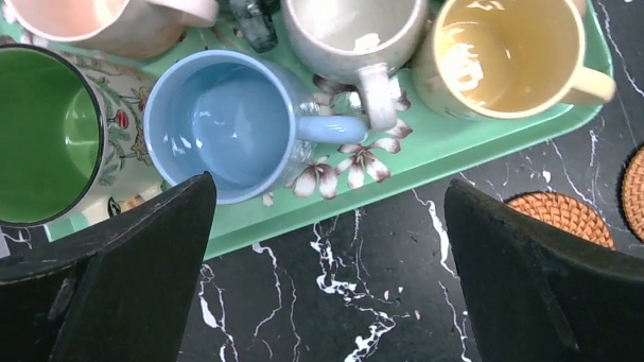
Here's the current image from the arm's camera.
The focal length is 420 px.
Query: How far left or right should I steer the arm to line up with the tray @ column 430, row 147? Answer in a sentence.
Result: Laterally, the tray @ column 430, row 147 lies away from the gripper tips by 7.6cm right.
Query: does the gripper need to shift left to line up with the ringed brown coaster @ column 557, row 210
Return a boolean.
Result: false
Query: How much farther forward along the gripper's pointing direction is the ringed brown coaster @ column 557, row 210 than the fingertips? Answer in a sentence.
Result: The ringed brown coaster @ column 557, row 210 lies ahead of the gripper tips, along the gripper axis, by 7.5cm.
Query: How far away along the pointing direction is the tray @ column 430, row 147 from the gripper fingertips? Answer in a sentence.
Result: The approach depth from the fingertips to the tray @ column 430, row 147 is about 11.5cm.
